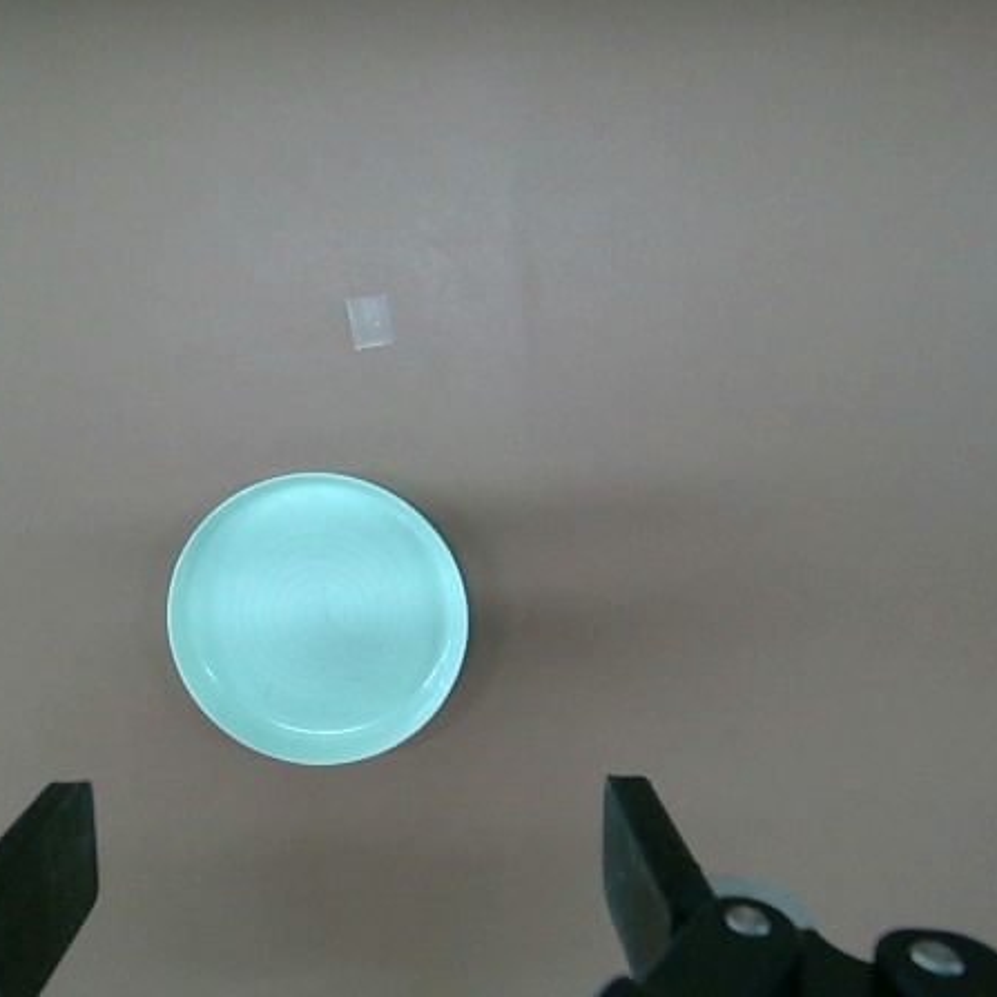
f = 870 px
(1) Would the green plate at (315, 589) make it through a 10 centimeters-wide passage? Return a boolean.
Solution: false
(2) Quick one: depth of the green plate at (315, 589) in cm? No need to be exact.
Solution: 54 centimeters
